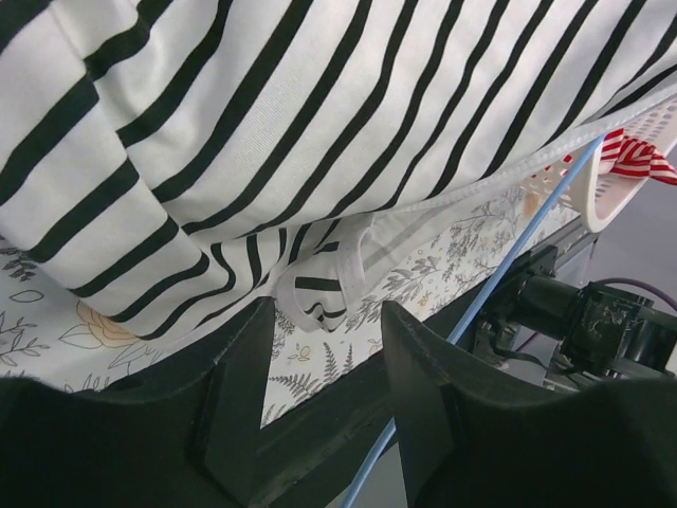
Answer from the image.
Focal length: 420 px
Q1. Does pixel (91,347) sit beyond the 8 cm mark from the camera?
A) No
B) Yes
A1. B)

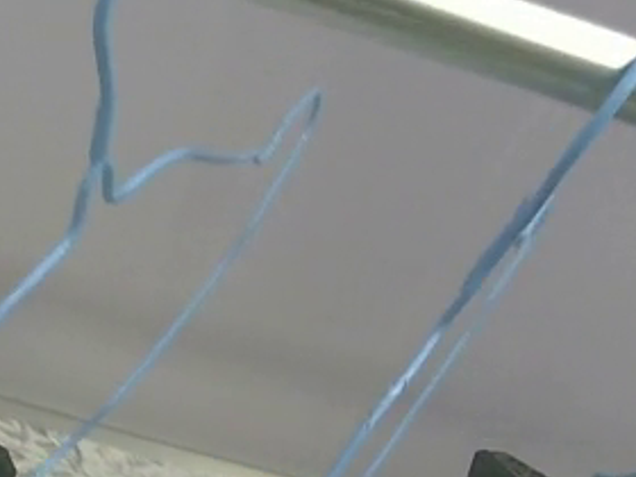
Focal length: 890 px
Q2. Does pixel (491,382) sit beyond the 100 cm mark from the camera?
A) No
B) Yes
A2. A)

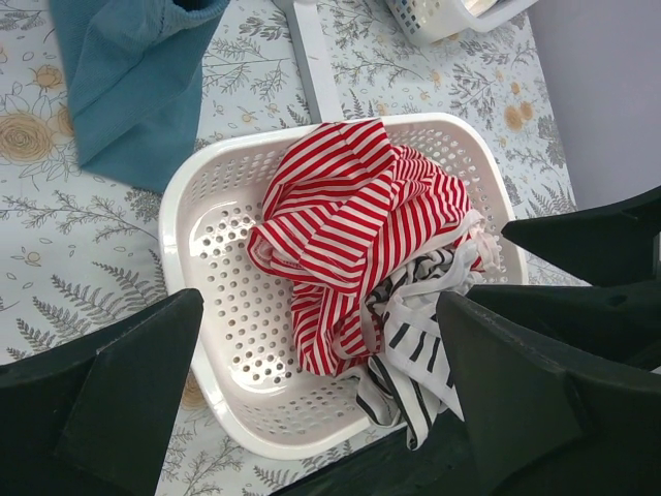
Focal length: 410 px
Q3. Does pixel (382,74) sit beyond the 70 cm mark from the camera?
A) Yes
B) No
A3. B)

